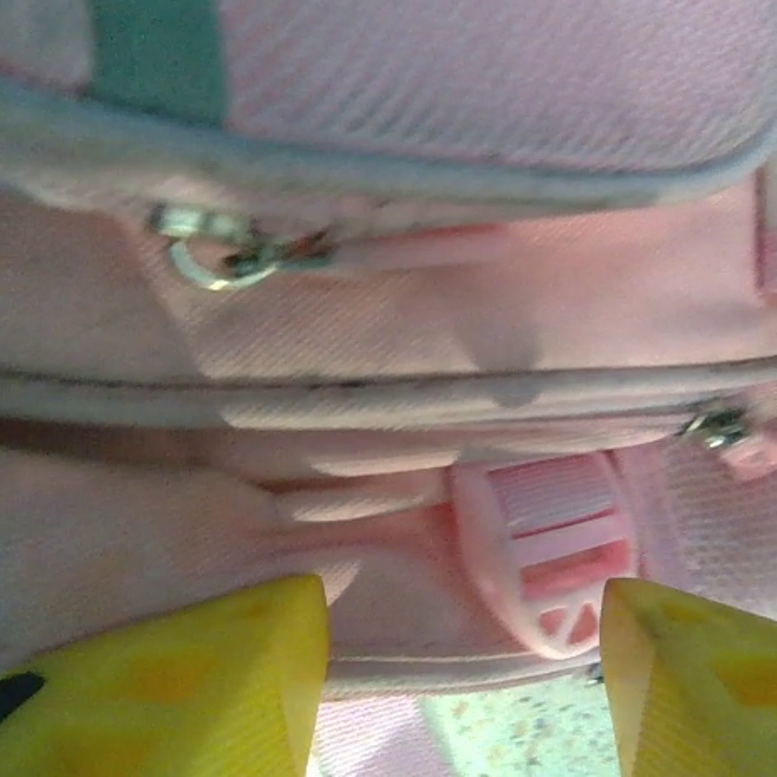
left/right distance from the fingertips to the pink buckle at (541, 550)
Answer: right by 1.2 centimetres
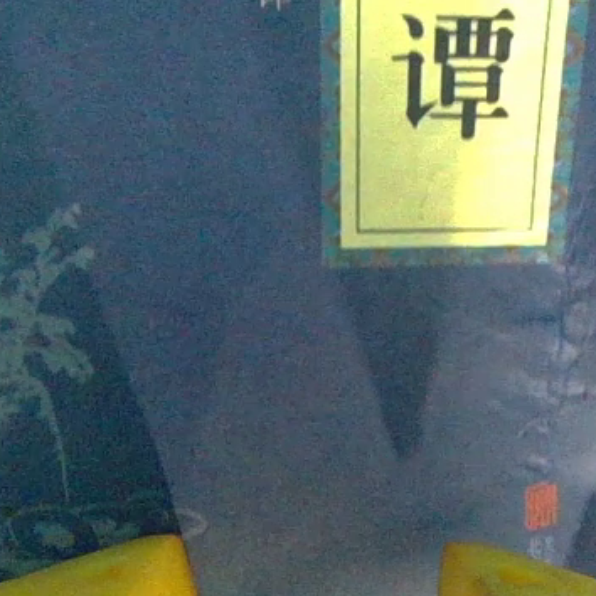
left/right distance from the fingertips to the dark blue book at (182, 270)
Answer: left by 1.7 centimetres
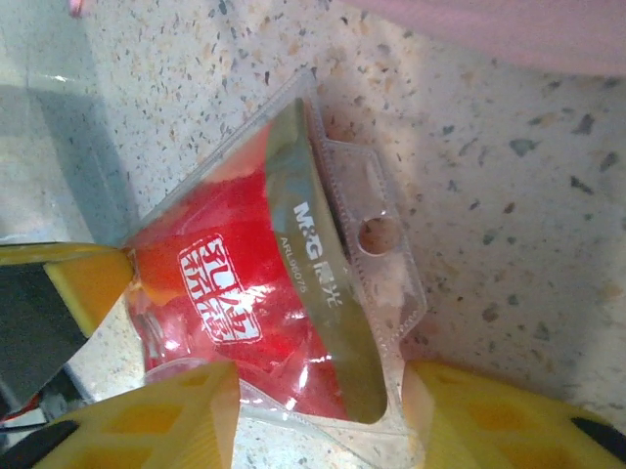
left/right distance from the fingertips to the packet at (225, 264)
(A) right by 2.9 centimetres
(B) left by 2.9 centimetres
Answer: (B)
